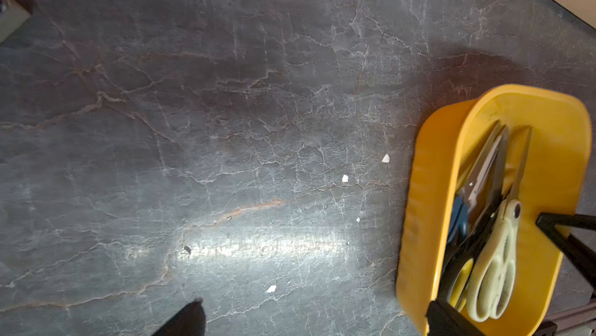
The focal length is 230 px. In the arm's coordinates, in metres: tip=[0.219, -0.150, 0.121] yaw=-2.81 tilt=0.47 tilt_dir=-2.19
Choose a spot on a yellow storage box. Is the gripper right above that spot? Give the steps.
Yellow storage box: at (558, 198)
Where the gripper would land: (265, 218)
Gap right in the picture ~ 0.299 m
Gap up in the picture ~ -0.001 m
Picture right, in the arm's axes = (cos(yaw), sin(yaw)) = (cos(-2.81), sin(-2.81)) = (-0.946, -0.326)
Picture up, in the arm's axes = (-sin(yaw), cos(yaw)) = (0.326, -0.946)
Move = gap right * picture right + gap up * picture up = 0.299 * (-0.946, -0.326) + (-0.001) * (0.326, -0.946) = (-0.283, -0.097) m
Goal = tip + move = (0.219, -0.150) + (-0.283, -0.097) = (-0.064, -0.247) m
Distance to move = sqrt((-0.283)**2 + (-0.097)**2) = 0.299 m
Lined up (within 0.02 m)? 0.299 >= 0.02, so no
